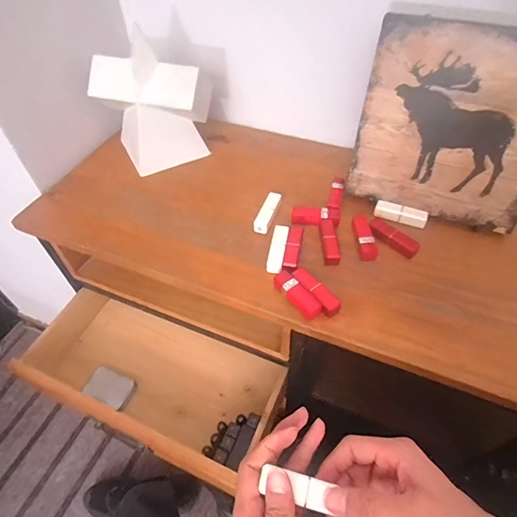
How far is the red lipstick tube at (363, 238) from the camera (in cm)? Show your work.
Edge pixels: (358, 215), (370, 261)
Physical span ≈ 7.2 cm
Apparent span = √((370 - 358)² + (261 - 215)²) = 48 px
Focal length ≈ 380 px
Distance from the camera = focal length × physical span / apparent span = 380 × 7.2 / 48 = 57.0 cm
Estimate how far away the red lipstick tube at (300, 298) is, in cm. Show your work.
Edge pixels: (277, 274), (318, 315)
Physical span ≈ 7.8 cm
Apparent span = √((318 - 277)² + (315 - 274)²) = 58 px
Distance from the camera = focal length × physical span / apparent span = 380 × 7.8 / 58 = 51.1 cm
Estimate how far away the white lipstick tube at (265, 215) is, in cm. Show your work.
Edge pixels: (275, 192), (257, 233)
Physical span ≈ 7.2 cm
Apparent span = √((275 - 257)² + (233 - 192)²) = 45 px
Distance from the camera = focal length × physical span / apparent span = 380 × 7.2 / 45 = 60.8 cm
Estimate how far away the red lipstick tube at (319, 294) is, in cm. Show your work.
Edge pixels: (298, 267), (336, 313)
Physical span ≈ 8.0 cm
Apparent span = √((336 - 298)² + (313 - 267)²) = 60 px
Distance from the camera = focal length × physical span / apparent span = 380 × 8.0 / 60 = 50.7 cm
